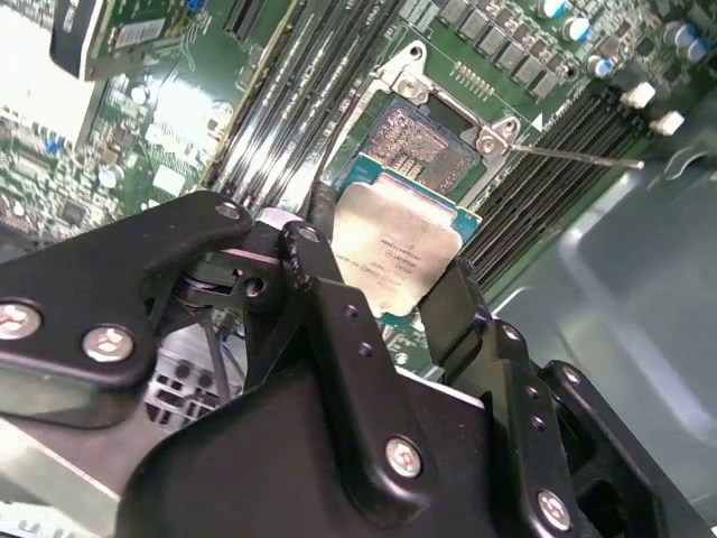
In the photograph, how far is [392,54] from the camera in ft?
0.627

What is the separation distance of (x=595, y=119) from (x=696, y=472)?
0.149m

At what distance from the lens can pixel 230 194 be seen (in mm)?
222

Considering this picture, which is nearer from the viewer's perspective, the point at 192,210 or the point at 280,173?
the point at 192,210

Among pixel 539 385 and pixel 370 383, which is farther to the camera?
pixel 539 385

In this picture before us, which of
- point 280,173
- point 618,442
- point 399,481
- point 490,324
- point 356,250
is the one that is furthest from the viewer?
point 280,173

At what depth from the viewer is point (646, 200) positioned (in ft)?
0.671

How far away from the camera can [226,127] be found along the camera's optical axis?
0.683 ft

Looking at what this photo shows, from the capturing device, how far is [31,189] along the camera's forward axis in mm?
225

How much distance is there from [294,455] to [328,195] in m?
0.090

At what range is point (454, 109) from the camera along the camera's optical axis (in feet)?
0.662

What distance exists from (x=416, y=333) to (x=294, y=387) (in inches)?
8.26

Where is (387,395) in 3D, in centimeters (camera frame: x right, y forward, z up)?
(0.5, 7.1, -2.0)

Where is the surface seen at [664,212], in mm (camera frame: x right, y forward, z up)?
(136, 193, 24)

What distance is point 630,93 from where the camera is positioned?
18.7cm

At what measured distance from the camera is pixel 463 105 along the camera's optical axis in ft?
0.662

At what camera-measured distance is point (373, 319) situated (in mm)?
87

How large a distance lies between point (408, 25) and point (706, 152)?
0.454 ft

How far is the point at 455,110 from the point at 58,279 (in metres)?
0.179

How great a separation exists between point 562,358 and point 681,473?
2.73 inches

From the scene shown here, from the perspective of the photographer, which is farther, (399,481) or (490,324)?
(490,324)

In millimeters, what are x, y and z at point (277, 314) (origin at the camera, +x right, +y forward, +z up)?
(-19, 108, -12)

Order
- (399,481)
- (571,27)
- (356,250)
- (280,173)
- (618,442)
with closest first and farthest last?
(399,481)
(618,442)
(356,250)
(571,27)
(280,173)
